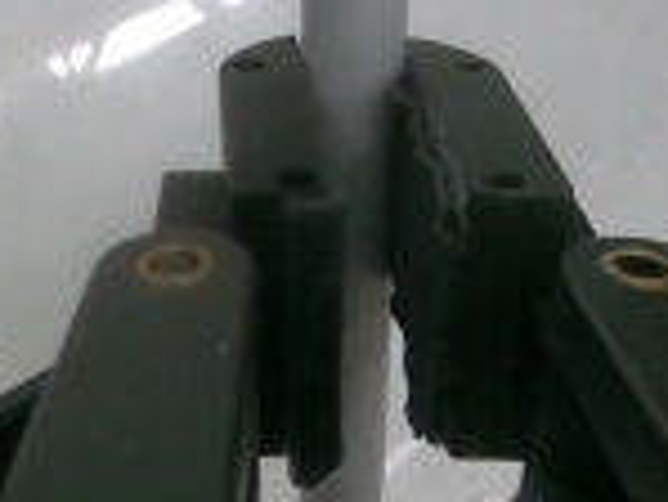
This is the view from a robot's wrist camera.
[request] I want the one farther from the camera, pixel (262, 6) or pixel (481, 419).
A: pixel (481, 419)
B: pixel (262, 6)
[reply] B
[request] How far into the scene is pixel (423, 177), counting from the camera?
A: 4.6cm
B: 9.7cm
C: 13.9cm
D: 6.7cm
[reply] B
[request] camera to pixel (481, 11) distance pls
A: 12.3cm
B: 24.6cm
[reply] B
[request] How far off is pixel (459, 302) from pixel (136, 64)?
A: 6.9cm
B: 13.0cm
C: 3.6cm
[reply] B
